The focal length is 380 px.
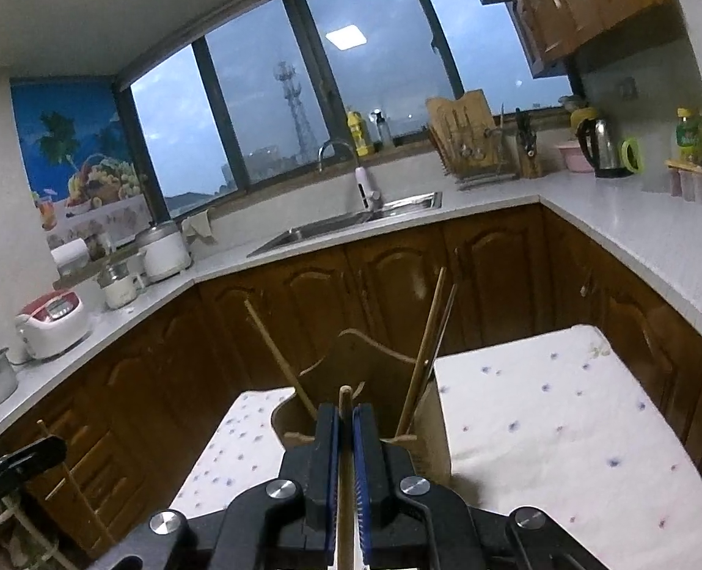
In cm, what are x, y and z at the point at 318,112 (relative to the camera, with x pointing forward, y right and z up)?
(193.2, -17.2, 96.1)

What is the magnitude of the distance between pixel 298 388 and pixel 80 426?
1018 millimetres

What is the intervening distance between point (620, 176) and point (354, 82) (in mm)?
1397

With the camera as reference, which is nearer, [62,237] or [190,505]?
[190,505]

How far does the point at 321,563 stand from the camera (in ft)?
0.194

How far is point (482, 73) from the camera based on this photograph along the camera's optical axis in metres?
1.667

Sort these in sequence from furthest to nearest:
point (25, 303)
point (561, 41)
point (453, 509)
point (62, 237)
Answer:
point (62, 237) → point (25, 303) → point (561, 41) → point (453, 509)

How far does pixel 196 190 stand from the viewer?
224.5 cm

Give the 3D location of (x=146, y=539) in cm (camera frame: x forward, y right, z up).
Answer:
(5.3, -4.0, -4.9)

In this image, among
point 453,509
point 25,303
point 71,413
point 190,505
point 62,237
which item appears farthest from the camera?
point 62,237

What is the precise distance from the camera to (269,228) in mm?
2028

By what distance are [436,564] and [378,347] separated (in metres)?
0.298

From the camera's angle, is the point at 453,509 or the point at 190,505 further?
the point at 190,505

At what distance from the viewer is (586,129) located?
3.739 feet

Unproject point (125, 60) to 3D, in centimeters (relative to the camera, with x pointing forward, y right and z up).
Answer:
(185.1, -146.9, 153.6)

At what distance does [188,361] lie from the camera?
4.832 feet

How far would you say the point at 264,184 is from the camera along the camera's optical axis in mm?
2072

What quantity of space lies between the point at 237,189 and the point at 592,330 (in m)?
2.072

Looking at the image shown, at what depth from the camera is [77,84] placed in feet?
5.513

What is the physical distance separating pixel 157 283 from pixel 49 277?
1.942 feet

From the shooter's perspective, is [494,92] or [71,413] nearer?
[71,413]

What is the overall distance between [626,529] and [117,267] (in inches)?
74.91

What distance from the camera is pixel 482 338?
55.12 inches
